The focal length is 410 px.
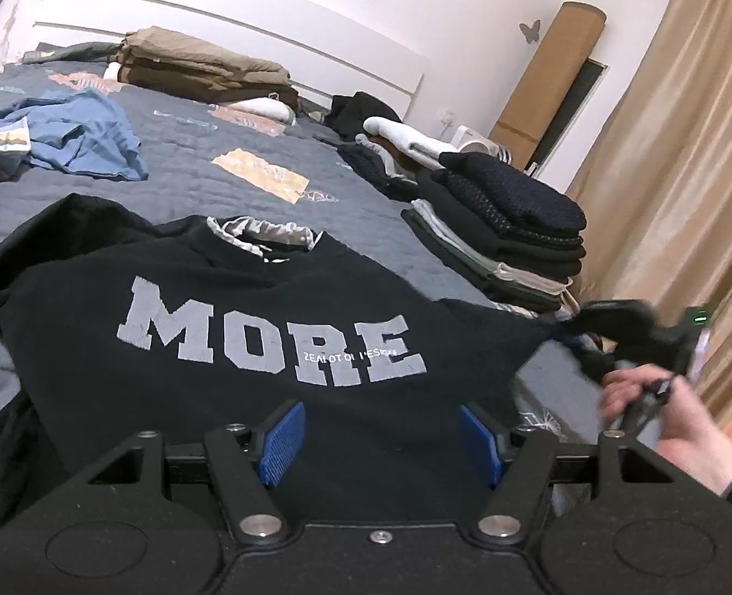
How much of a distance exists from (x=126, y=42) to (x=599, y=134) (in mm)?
1928

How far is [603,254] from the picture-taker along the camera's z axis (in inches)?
56.84

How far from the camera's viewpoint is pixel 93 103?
62.1cm

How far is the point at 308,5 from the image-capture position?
4.374ft

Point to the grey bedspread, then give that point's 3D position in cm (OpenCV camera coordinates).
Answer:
(196, 178), at (-28.3, -19.8, 61.7)

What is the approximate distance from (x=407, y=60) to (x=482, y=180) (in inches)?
49.03

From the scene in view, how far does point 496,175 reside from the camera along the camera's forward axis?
72.2 cm

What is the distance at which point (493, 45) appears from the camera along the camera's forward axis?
1.751m

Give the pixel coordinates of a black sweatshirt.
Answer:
(239, 299)

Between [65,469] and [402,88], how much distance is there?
1.913 meters

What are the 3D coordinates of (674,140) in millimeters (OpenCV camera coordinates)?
(1220, -640, 1183)

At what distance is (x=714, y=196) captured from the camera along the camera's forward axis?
1.030 meters

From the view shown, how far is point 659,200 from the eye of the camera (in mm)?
1234

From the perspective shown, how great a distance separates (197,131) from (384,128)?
0.530 metres

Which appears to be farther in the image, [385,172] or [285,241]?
[385,172]

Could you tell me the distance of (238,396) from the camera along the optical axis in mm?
276

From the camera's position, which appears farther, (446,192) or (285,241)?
(446,192)

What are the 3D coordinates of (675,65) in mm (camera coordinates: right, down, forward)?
(1332, -1032, 1159)

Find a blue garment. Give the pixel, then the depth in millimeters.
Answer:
(75, 135), 478 millimeters

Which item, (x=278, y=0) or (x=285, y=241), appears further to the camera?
(x=278, y=0)
